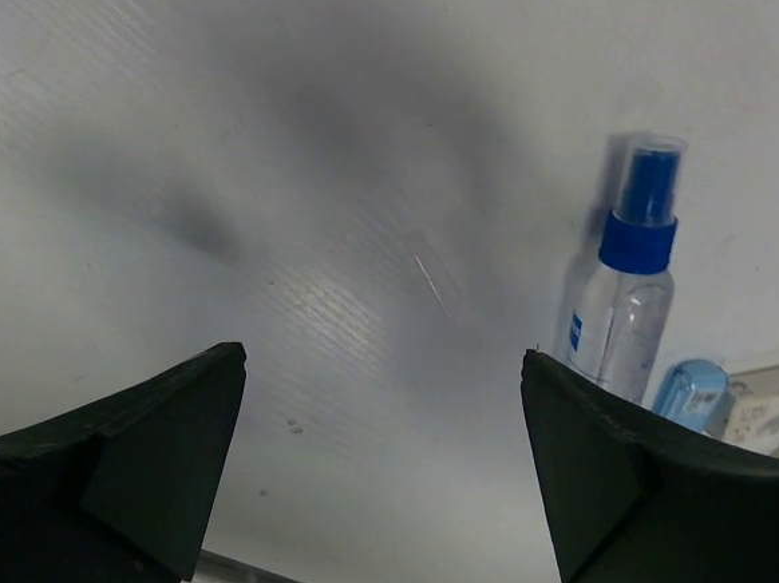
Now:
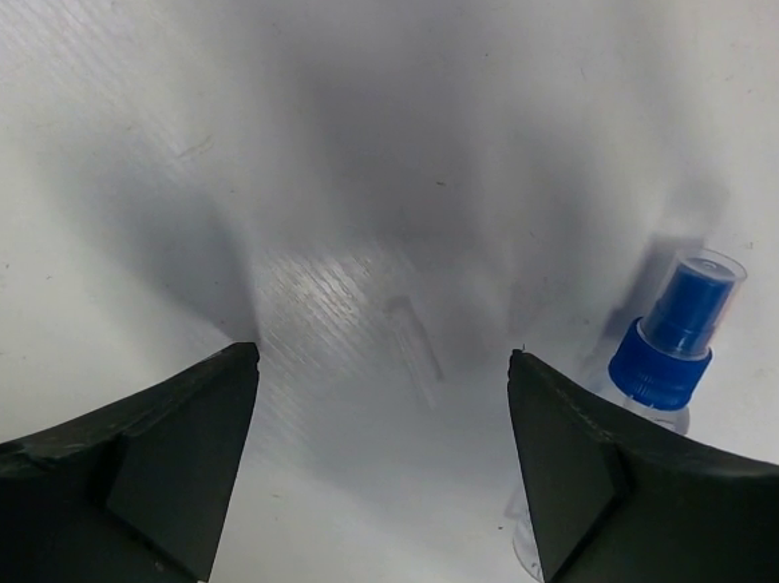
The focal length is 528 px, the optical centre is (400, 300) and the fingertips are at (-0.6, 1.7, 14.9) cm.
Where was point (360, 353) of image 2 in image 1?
[389, 287]
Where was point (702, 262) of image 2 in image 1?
[652, 145]
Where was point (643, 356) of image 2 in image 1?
[623, 235]
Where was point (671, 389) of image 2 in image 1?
[652, 255]
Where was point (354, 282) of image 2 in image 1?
[371, 227]
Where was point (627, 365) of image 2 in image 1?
[612, 246]
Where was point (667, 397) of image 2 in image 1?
[650, 263]
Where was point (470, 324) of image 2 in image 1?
[476, 244]
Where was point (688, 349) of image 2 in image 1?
[658, 217]
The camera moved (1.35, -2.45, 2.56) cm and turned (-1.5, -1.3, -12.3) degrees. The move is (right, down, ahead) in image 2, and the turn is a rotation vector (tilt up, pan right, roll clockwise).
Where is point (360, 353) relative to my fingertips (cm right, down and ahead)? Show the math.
Match in image 1: (389, 287)
Lens distortion: small
Without the rotation = (389, 287) rotated by (1.5, 1.3, 12.3) degrees = (405, 272)
Shift in y = 272 - 353 = -81 px
Pixels from centre = 272 - 300 = -28 px
Depth = (focal length · move down - pixels from centre · move ahead) / shift = (528 · (-2.45) - (-28) · 2.56) / (-81) = (-1293.6 - (-71.68)) / (-81) = -1221.92 / (-81) = 15.1 cm
Right of the camera = (x - centre x) · depth / focal length = (360 - 400) · 15.1 / 528 = -1.1 cm
Down from the camera = (y - centre y) · depth / focal length = (353 - 300) · 15.1 / 528 = 1.5 cm
From the fingertips = (right, down, depth) - fingertips = (-1.1, 1.5, 15.1) - (-0.6, 1.7, 14.9) = (-0.5, -0.2, 0.2) cm
Would the fingertips close on that exact spot? yes
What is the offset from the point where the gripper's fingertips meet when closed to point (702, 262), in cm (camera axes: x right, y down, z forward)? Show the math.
Match in image 1: (652, 145)
Lens distortion: small
Without the rotation = (652, 145) rotated by (1.5, 1.3, 12.3) degrees = (698, 188)
Shift in y = 188 - 262 = -74 px
Pixels from centre = 188 - 300 = -112 px
Depth = (focal length · move down - pixels from centre · move ahead) / shift = (528 · (-2.45) - (-112) · 2.56) / (-74) = (-1293.6 - (-286.72)) / (-74) = -1006.88 / (-74) = 13.6 cm
Right of the camera = (x - centre x) · depth / focal length = (702 - 400) · 13.6 / 528 = 7.8 cm
Down from the camera = (y - centre y) · depth / focal length = (262 - 300) · 13.6 / 528 = -1.0 cm
From the fingertips = (right, down, depth) - fingertips = (7.8, -1.0, 13.6) - (-0.6, 1.7, 14.9) = (8.4, -2.7, -1.3) cm
Would the fingertips close on that exact spot? no
